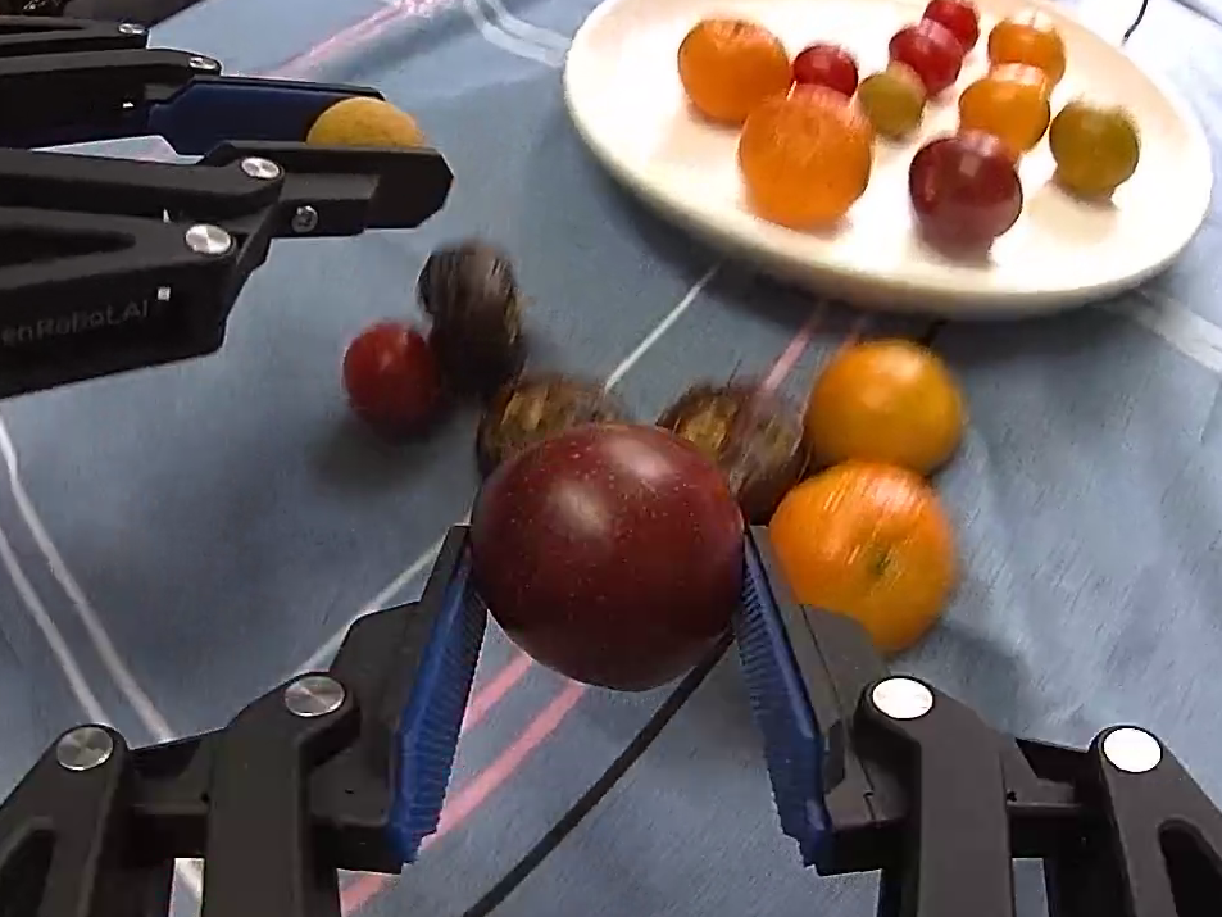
If you faced the camera, which of your ears, left or right, would be nearer to the red tomato @ (823, 63)?
(A) right (B) left
Answer: (B)
If the right half of the photo were blacked out, could you still see the red tomato @ (823, 63)?
(A) no (B) yes
Answer: (A)
